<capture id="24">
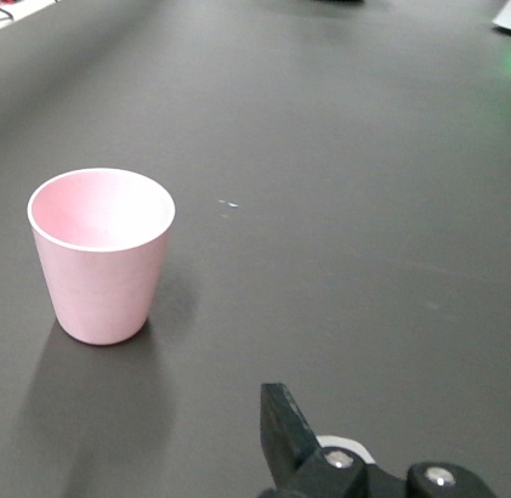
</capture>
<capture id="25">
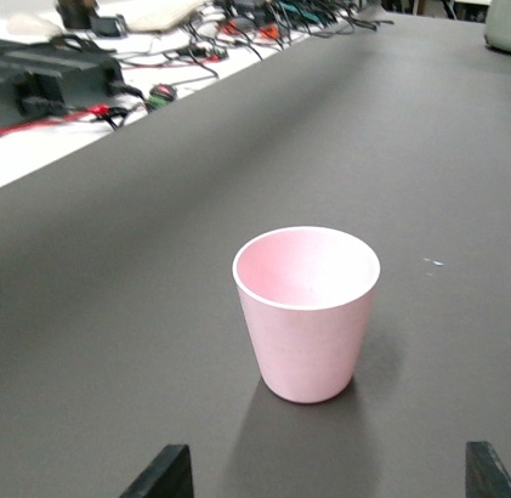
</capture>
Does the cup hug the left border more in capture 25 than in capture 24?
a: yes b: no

b: no

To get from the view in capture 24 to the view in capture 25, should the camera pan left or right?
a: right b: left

b: left

